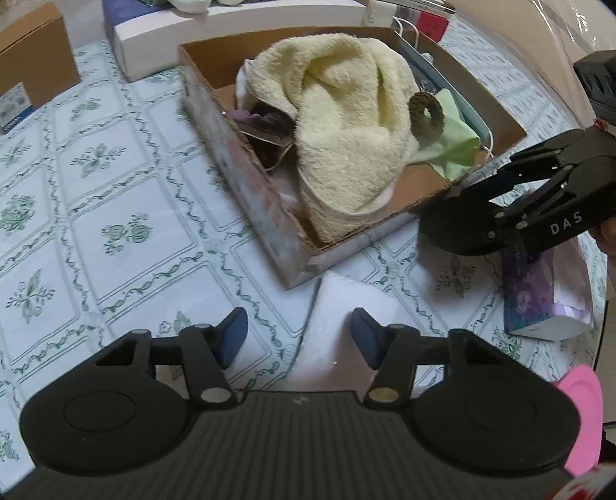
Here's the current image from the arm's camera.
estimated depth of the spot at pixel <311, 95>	7.6 in
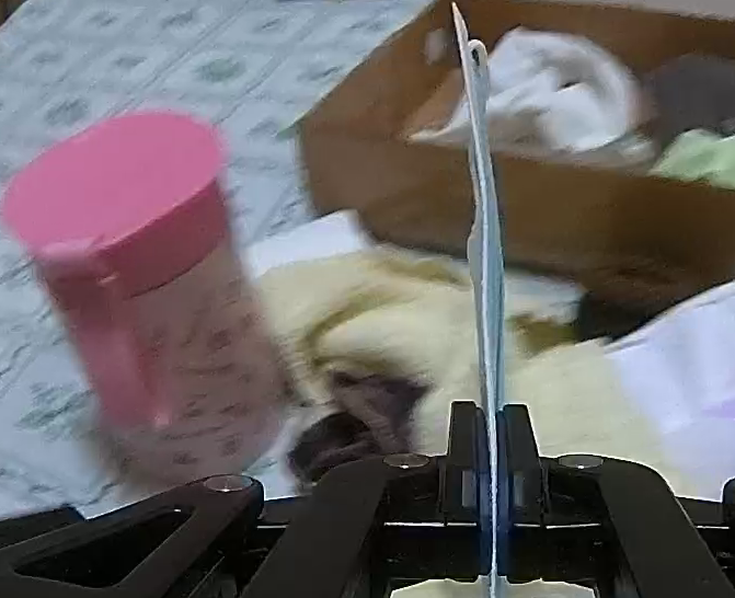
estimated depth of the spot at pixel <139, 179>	11.5 in
